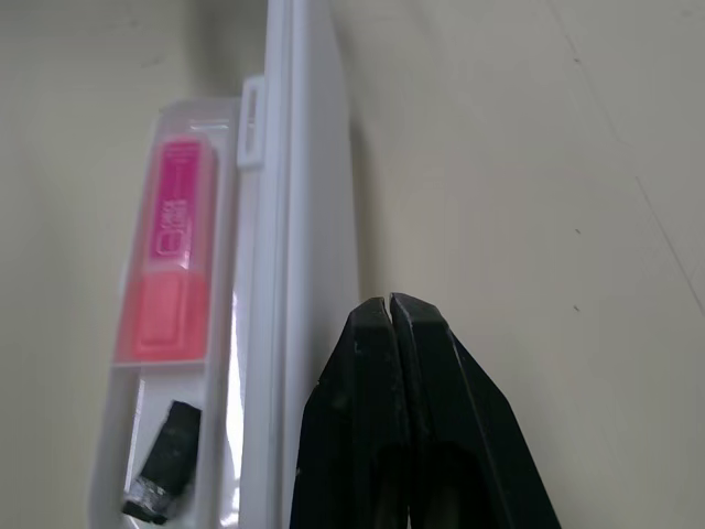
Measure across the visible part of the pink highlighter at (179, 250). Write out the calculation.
Actual size ≈ 3.2 cm
Endpoints: (134, 247), (211, 253)
Apparent size = sqrt((211 - 134)^2 + (253 - 247)^2) = 77 px
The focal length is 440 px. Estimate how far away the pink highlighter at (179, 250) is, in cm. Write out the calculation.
Distance from the camera = focal length * actual size / apparent size = 440 * 3.2 / 77 = 18.3 cm
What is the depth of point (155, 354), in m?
0.17
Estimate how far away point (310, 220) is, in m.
0.10
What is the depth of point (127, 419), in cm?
16.7
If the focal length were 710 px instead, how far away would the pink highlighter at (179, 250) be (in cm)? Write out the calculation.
Distance from the camera = focal length * actual size / apparent size = 710 * 3.2 / 77 = 29.5 cm
